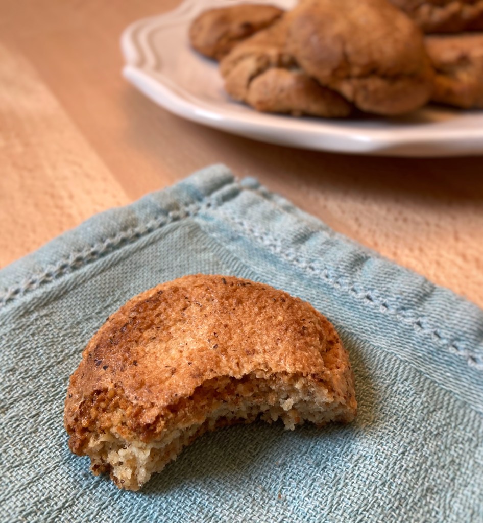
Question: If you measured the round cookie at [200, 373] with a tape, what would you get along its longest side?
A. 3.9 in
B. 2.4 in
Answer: B

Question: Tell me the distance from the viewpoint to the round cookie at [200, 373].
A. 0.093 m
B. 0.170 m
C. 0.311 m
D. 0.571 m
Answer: B

